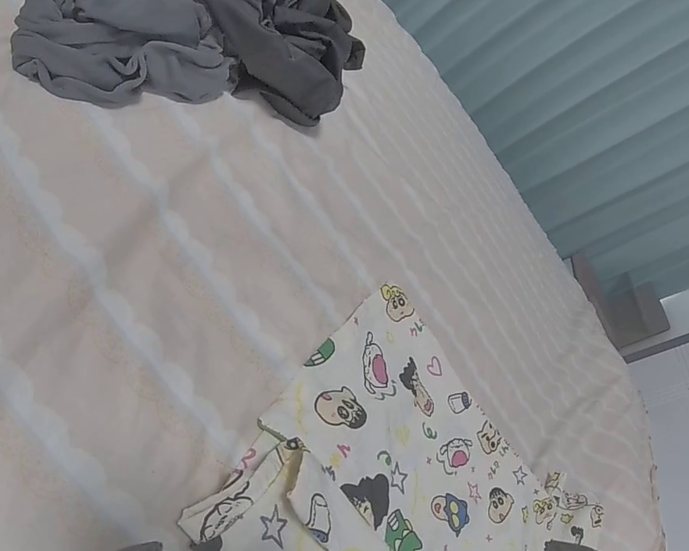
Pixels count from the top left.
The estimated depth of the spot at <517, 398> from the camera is 567mm.
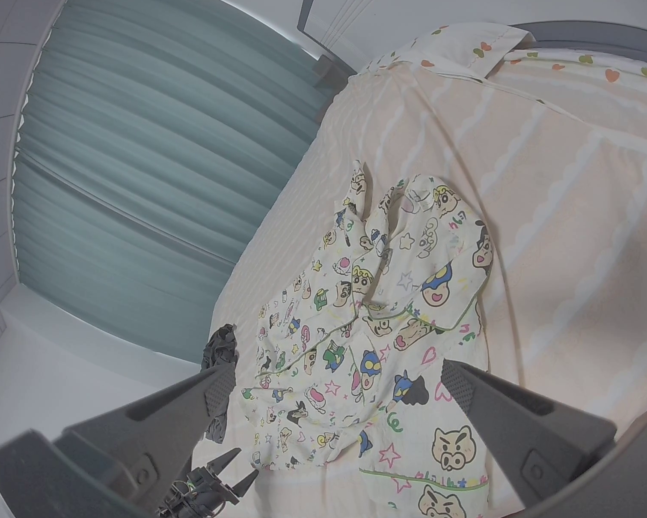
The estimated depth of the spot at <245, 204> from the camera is 1651mm.
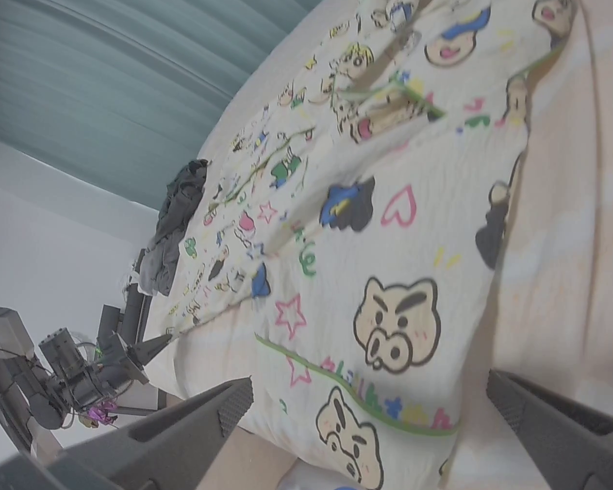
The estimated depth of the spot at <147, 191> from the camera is 2403mm.
